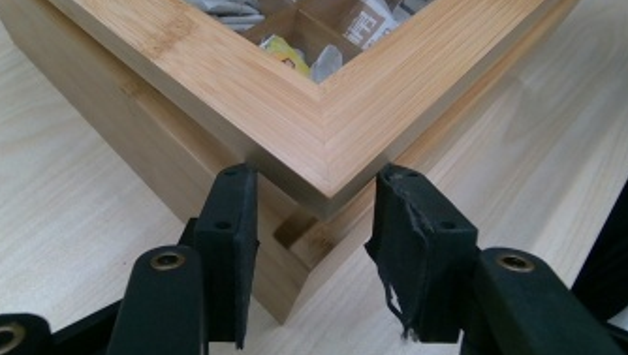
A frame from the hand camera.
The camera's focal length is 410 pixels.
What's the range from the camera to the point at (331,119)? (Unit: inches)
3.8 in
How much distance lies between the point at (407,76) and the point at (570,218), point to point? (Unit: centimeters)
16.9 cm
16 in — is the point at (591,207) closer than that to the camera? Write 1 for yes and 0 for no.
1
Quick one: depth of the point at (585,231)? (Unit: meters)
0.225 m
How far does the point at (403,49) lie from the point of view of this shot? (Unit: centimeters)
12.2 cm
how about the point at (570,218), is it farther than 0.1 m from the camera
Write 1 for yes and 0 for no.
1
